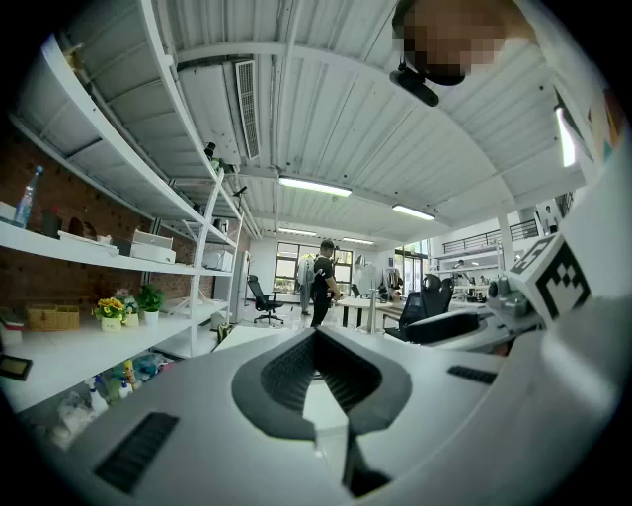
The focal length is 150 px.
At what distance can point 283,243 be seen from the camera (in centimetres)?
548.0

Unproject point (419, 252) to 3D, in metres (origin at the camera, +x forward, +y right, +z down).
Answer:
(4.576, 3.534, 0.001)

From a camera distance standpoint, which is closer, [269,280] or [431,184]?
[431,184]

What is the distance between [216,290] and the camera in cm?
258.9

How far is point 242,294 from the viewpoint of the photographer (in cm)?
291.2

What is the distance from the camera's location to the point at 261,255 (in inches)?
210.12

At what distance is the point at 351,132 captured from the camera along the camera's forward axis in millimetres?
1638

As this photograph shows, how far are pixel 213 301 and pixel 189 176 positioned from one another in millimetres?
1508

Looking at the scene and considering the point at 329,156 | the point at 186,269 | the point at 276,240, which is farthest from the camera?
the point at 276,240

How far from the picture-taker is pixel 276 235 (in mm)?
5490

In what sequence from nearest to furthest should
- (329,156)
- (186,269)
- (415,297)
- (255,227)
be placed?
(186,269) → (415,297) → (329,156) → (255,227)

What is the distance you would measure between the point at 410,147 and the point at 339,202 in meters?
1.952

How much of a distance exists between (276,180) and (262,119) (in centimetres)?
105.2

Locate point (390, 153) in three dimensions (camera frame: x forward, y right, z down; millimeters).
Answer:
(1874, 1108, -1490)

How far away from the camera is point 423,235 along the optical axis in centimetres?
432.8

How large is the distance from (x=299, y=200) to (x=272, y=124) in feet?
6.543

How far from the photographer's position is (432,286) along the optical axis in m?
1.235

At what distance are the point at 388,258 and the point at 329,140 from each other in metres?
4.661

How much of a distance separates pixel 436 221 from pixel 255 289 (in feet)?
17.088

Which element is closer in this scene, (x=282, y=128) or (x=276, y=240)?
(x=282, y=128)

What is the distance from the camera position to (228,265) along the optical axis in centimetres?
185.0

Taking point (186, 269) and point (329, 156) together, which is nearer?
point (186, 269)

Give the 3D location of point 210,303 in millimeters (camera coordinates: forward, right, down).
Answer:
(1553, -1298, 631)
